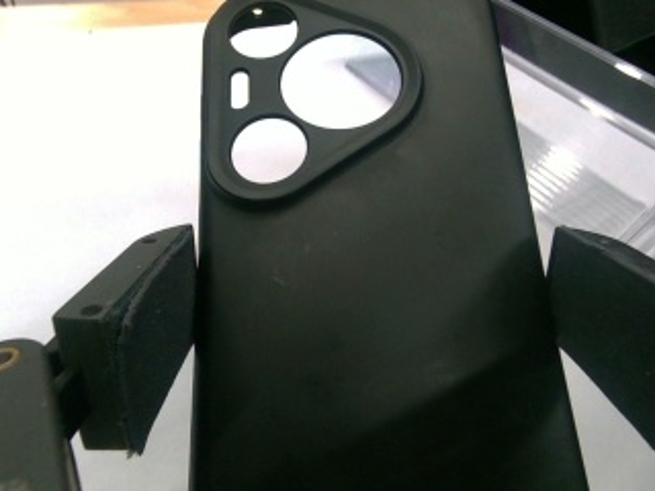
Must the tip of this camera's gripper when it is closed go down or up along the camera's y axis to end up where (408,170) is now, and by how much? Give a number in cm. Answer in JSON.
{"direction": "up", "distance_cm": 1.8}

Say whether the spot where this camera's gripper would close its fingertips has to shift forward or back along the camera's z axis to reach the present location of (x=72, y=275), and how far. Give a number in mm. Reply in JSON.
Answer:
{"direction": "forward", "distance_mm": 74}

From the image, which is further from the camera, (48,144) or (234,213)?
(48,144)

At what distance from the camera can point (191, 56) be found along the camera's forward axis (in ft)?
1.099

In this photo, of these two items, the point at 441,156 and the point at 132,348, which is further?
the point at 441,156

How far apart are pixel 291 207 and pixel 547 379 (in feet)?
0.198

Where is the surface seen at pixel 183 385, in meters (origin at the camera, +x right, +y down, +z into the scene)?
(-0.053, 0.052, 0.163)

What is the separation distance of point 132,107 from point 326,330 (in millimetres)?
247

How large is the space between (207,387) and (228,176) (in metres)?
0.043

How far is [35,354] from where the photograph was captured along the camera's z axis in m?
0.062

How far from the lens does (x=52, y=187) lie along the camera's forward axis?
0.217 metres

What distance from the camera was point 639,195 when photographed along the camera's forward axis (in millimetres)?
326

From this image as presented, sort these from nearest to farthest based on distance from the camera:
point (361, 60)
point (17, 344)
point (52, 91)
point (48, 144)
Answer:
point (17, 344)
point (48, 144)
point (52, 91)
point (361, 60)

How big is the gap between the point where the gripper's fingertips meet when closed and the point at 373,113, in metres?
0.243

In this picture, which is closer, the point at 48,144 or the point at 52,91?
the point at 48,144

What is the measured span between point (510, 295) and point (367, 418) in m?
0.037

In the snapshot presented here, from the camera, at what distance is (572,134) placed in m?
0.372

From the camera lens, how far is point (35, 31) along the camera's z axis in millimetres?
353

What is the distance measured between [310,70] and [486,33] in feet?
0.885

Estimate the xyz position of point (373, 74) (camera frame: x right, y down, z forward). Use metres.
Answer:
(0.038, -0.142, 0.368)

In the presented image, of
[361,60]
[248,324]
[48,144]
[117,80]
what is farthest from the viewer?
[361,60]

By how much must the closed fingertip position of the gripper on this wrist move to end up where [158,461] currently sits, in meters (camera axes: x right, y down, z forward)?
(-0.065, 0.069, 0.033)

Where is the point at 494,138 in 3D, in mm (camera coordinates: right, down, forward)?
(37, -24, 97)

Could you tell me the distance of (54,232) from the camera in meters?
0.199

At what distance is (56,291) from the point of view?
17.9 centimetres

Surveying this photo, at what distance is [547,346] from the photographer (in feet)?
0.281
